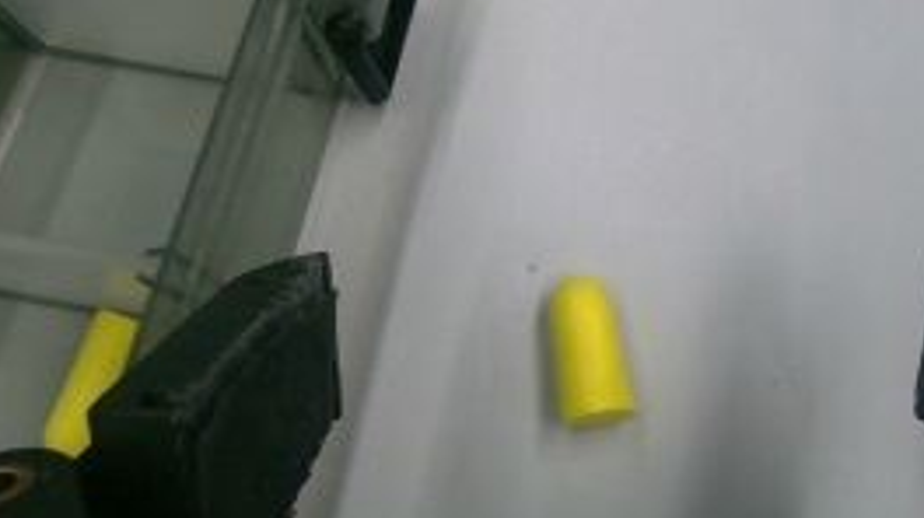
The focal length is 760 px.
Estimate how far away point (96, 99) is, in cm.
14.7
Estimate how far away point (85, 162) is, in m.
0.144
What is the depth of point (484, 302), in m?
0.138
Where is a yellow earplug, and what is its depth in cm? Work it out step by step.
Pixel: (596, 397)
Endpoints: (586, 277), (598, 423)
Apparent size = sqrt((598 - 586)**2 + (423 - 277)**2) = 146 px
True size ~ 2.4 cm
Depth = focal length * true size / apparent size = 760 * 2.4 / 146 = 12.5 cm
